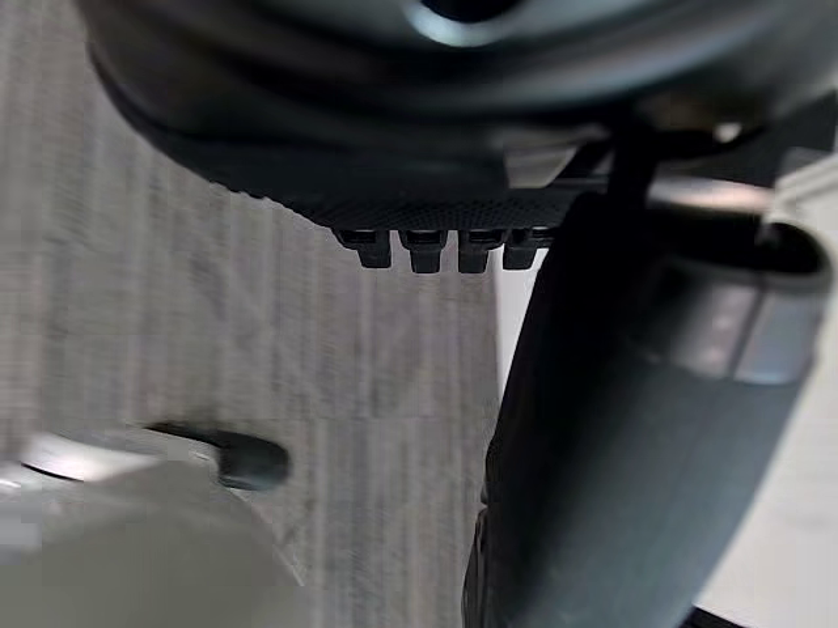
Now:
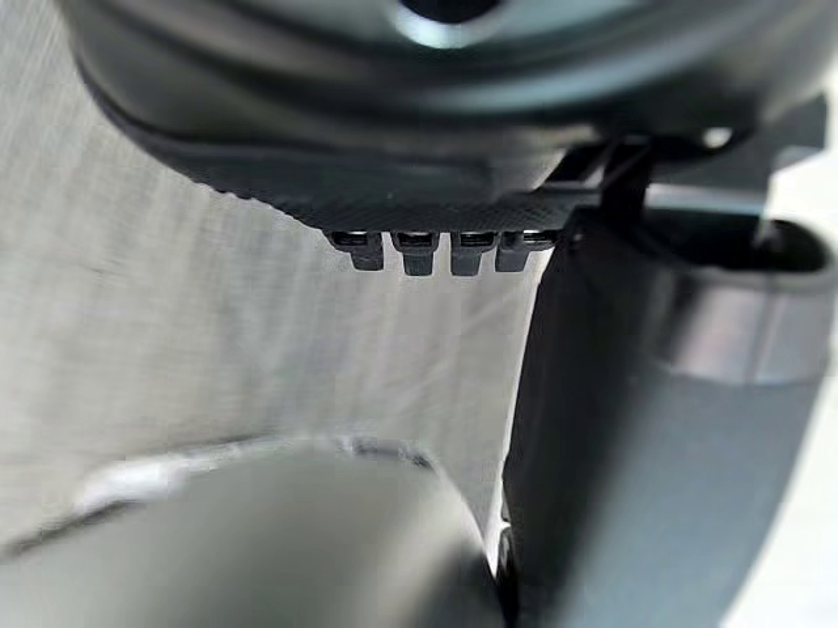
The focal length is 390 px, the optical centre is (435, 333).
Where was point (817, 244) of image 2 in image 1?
on the gripper
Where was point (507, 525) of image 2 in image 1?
on the gripper
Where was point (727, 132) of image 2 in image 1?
moved
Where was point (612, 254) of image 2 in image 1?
on the gripper
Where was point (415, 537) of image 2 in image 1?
hidden
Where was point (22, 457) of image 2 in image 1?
out of view
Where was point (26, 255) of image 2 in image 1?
out of view
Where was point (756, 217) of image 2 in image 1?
on the gripper
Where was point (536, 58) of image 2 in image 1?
on the gripper
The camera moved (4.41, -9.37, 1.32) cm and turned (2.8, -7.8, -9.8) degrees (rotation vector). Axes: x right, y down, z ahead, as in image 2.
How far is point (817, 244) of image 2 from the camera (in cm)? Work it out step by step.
In image 1: it moves with the camera, so can't triangulate
Estimated depth ≈ 4.5 cm
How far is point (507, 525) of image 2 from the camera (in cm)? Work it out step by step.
In image 1: it moves with the camera, so can't triangulate
Estimated depth ≈ 7.3 cm
